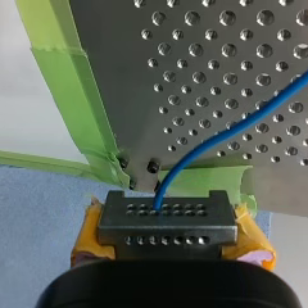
Work out how far the green tape at (72, 90) is from the perforated table at (303, 173).
187mm

Does the gap between the lens and the spot at pixel (75, 148) exceed 150mm?
yes

Depth of the spot at pixel (37, 16) from the viewer?
259mm

Please tell me the depth of the perforated table at (303, 173) as seen from the camera.
289mm

Taking 100mm as the threshold, is the green tape at (72, 90) beyond it from the camera?
yes

What distance separates the spot at pixel (285, 168) from the camera?
291mm

closer to camera: the spot at pixel (13, 71) or the spot at pixel (54, 272)?
the spot at pixel (13, 71)

